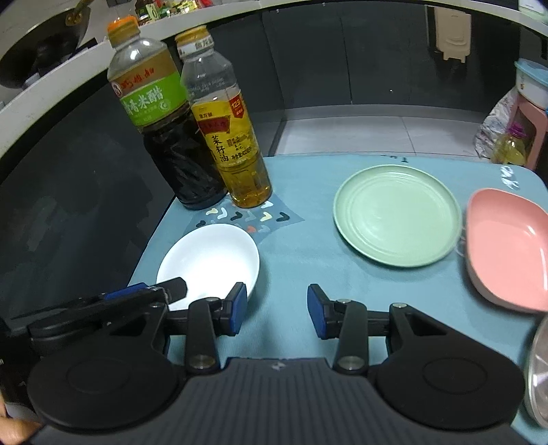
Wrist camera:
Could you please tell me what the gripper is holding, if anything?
The gripper isn't holding anything, as its jaws are open with nothing clasped between them.
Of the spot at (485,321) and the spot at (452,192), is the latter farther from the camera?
Yes.
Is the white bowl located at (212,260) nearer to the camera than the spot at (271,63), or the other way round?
The white bowl located at (212,260).
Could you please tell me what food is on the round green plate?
There is no food on the green plate; it is empty.
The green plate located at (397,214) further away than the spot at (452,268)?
Yes.
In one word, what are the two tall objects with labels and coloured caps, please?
Bottles
